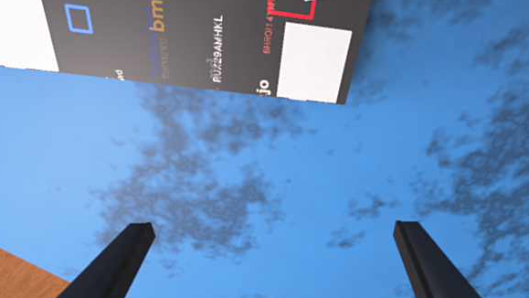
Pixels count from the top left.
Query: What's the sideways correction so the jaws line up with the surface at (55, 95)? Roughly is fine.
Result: Just about 138 mm to the left.
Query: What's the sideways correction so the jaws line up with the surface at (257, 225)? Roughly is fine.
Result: Just about 20 mm to the left.
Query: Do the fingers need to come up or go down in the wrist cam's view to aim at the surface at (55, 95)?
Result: Up from the camera's view.
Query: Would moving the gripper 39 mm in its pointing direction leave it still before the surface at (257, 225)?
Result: Yes.
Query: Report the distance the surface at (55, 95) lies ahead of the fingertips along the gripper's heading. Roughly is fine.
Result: 84 mm.
